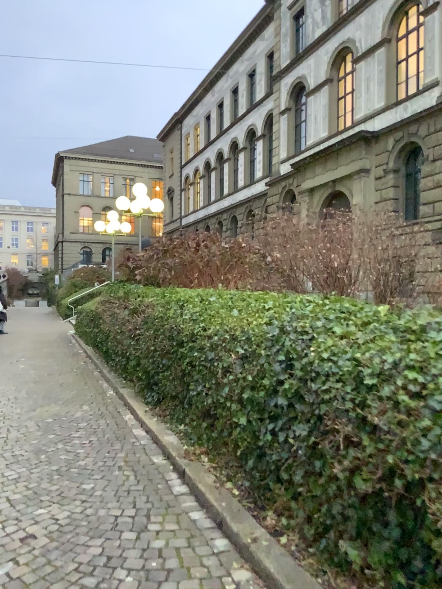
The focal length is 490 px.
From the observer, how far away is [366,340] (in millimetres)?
2670

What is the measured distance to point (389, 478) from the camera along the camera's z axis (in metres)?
2.06

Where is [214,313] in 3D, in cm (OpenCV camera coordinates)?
(-6, 24, 464)

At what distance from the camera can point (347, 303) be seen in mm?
3393

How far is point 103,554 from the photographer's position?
2.66 m

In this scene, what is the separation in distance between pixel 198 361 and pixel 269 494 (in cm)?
159

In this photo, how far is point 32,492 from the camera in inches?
136

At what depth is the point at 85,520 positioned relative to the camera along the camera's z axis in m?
3.05

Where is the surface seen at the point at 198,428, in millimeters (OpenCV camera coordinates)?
(-190, 1207, 4203)

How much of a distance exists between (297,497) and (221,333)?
1.67 metres

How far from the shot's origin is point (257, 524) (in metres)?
2.83

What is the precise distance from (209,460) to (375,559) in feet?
6.12

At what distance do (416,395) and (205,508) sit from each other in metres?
1.70

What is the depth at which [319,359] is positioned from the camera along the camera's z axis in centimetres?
277

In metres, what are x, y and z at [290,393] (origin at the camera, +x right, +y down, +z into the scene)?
(0.42, 0.64, 2.95)

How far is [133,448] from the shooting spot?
4.36 m

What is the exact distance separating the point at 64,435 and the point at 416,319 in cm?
354

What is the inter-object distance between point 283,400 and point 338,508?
75cm
